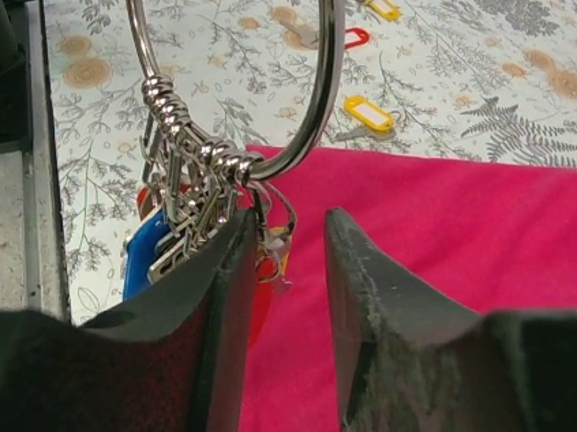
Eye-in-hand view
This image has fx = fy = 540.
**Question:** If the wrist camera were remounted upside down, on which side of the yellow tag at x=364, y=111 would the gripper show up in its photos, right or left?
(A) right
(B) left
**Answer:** A

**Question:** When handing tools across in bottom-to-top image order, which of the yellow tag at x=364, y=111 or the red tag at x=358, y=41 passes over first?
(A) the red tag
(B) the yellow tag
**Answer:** B

